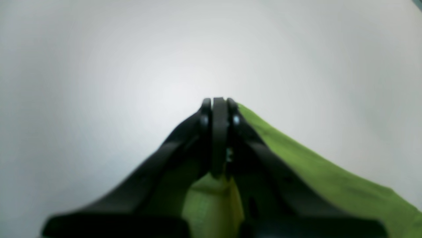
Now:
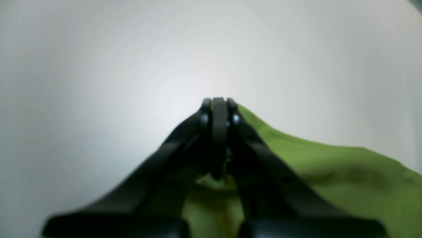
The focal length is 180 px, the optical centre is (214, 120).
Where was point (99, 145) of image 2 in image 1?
[50, 182]
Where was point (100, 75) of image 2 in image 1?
[59, 81]
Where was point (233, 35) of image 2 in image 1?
[240, 35]
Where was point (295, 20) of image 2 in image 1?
[317, 21]
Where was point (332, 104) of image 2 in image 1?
[354, 133]
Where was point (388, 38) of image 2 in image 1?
[419, 52]
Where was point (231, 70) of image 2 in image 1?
[235, 83]
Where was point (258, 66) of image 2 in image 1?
[268, 79]
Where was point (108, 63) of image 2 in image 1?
[72, 65]
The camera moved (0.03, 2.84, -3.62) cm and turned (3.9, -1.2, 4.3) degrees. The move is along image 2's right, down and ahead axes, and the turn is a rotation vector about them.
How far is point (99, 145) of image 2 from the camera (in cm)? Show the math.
Match in image 1: (50, 182)
Lens distortion: small
Corrected for the turn = (50, 182) rotated by (-3.9, 1.2, -4.3) degrees = (58, 207)
Shift in y = 207 - 145 = 62 px
Pixels from centre = 207 - 120 = 87 px
Depth = (focal length * move down - pixels from centre * move ahead) / shift = (180 * 2.84 - 87 * (-3.62)) / 62 = (511.2 - (-314.94)) / 62 = 826.14 / 62 = 13.3 cm
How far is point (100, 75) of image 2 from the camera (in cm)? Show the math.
Match in image 1: (59, 81)
Lens distortion: small
Corrected for the turn = (59, 81) rotated by (-3.9, 1.2, -4.3) degrees = (65, 105)
Shift in x = 65 - 100 = -35 px
Pixels from centre = 65 - 214 = -149 px
Depth = (focal length * move right - pixels from centre * move ahead) / shift = (180 * 0.03 - (-149) * (-3.62)) / (-35) = (5.4 - 539.38) / (-35) = -533.98 / (-35) = 15.3 cm
